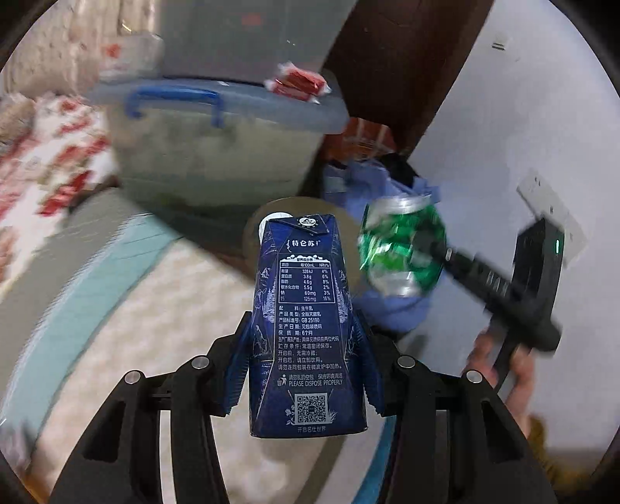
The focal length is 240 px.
nearer the camera, the red wrapper or the dark blue milk carton = dark blue milk carton
farther of the beige bin and the patterned bed cover = beige bin
depth at the translucent storage box (meters) = 0.31
